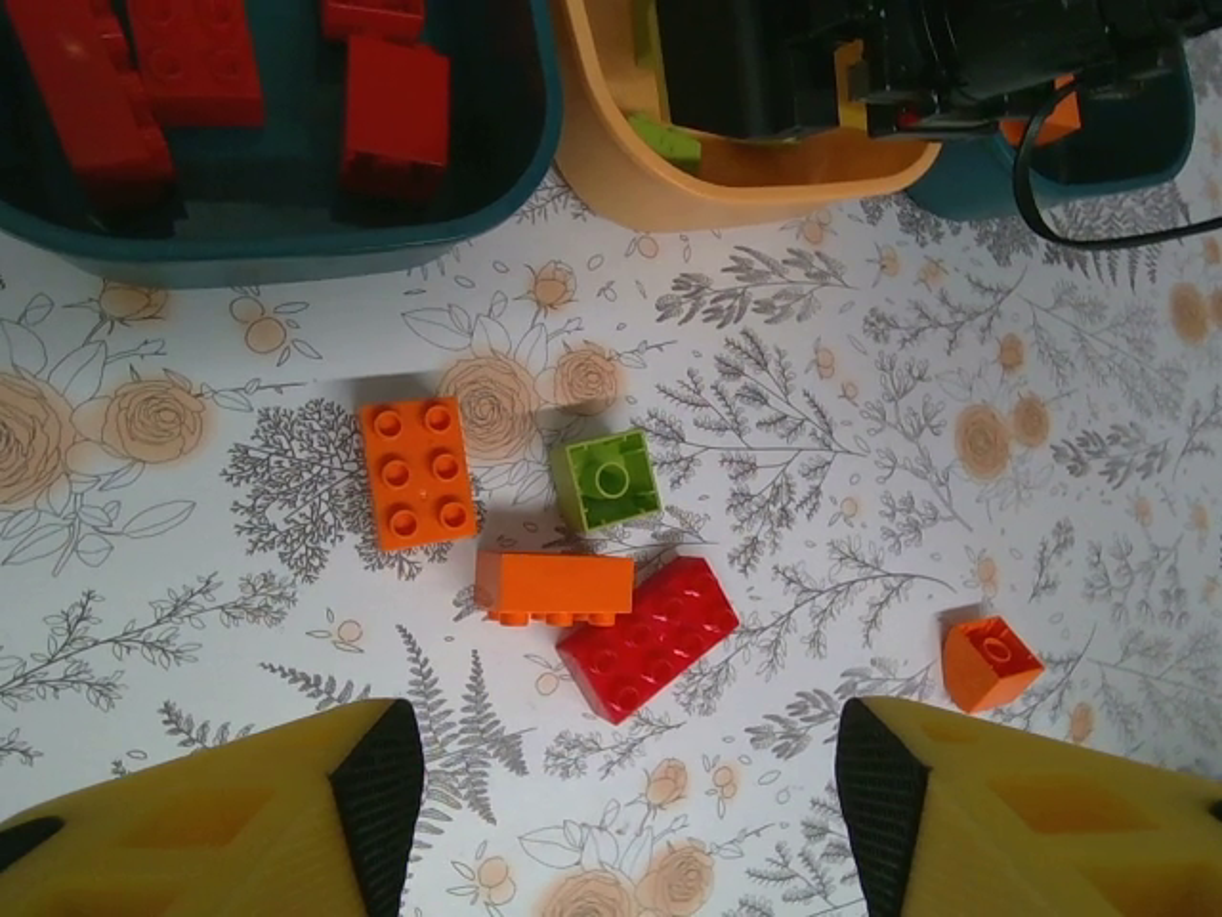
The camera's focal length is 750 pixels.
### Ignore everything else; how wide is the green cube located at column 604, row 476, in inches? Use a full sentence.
The real-world width of the green cube located at column 604, row 476 is close to 1.4 in.

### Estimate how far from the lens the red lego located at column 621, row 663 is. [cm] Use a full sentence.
From the viewpoint of this photo, the red lego located at column 621, row 663 is 26.7 cm away.

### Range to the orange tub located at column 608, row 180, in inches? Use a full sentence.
The distance from the camera to the orange tub located at column 608, row 180 is 10.3 in.

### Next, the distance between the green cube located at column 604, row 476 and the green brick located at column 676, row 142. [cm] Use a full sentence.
The vector from the green cube located at column 604, row 476 to the green brick located at column 676, row 142 has a length of 12.8 cm.

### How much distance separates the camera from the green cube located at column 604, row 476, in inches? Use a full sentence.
The camera sees the green cube located at column 604, row 476 at a depth of 10.8 in.

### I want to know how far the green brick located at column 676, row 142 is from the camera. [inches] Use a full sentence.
The distance between the lens and the green brick located at column 676, row 142 is 10.9 in.

